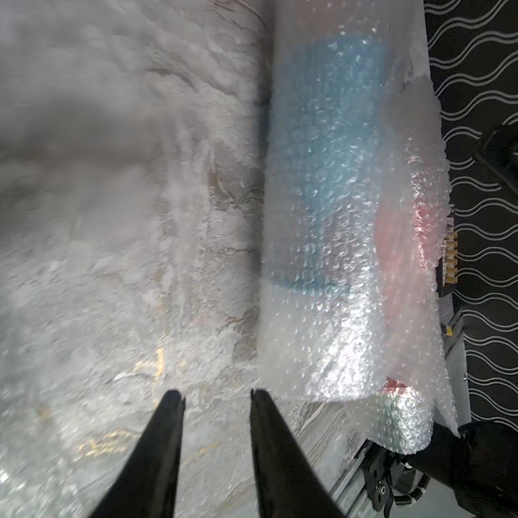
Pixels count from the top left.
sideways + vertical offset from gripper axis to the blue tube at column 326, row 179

0.076 m right and 0.036 m up

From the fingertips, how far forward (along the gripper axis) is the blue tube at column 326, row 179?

0.144 m

